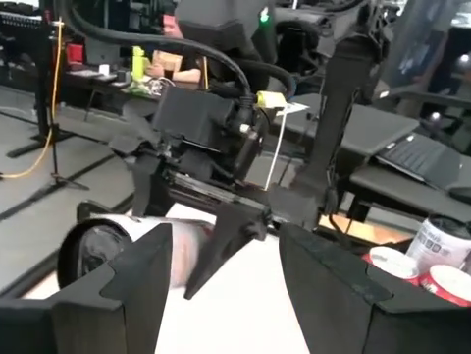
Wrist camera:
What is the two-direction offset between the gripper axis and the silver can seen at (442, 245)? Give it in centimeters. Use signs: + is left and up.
-29.9, -15.6
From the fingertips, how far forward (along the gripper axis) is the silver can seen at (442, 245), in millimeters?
247
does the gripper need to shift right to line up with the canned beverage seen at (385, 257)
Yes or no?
Yes
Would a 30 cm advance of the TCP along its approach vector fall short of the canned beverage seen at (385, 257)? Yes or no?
No
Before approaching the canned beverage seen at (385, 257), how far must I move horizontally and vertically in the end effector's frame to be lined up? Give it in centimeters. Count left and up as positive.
-22.0, -16.4
